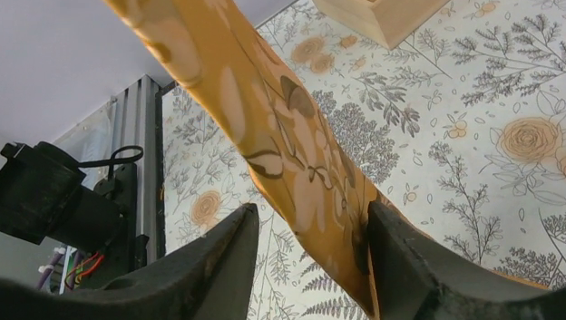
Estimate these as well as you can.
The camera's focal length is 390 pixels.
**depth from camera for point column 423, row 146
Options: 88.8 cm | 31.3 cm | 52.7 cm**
31.3 cm

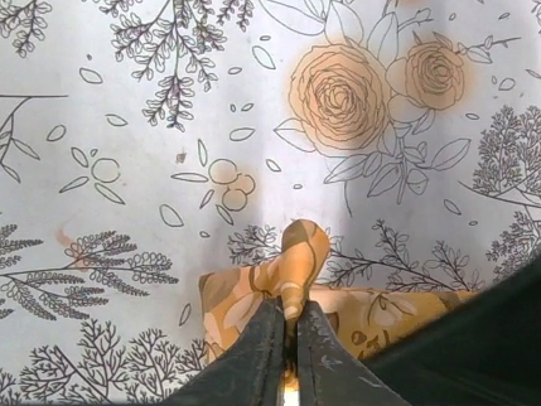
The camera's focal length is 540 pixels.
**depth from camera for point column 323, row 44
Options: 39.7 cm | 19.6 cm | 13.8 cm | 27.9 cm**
19.6 cm

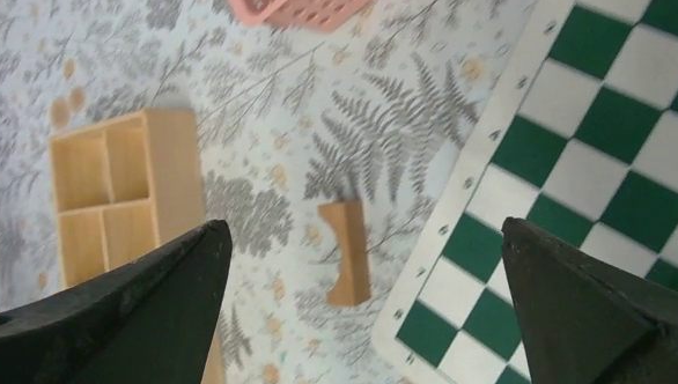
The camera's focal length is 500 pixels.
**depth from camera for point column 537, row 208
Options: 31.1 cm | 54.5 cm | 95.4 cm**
31.1 cm

